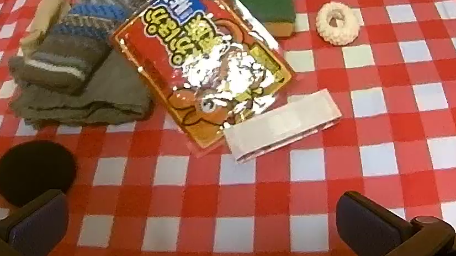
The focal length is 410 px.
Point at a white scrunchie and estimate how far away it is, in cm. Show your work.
Pixel: (336, 21)
Endpoints: (317, 13), (358, 34)
Apparent size = sqrt((358 - 317)^2 + (34 - 13)^2) = 46 px
Physical size: about 4.4 cm
Distance = focal length * physical size / apparent size = 410 * 4.4 / 46 = 39.2 cm
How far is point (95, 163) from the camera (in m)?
0.351
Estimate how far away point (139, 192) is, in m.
0.323
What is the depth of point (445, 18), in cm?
35.9
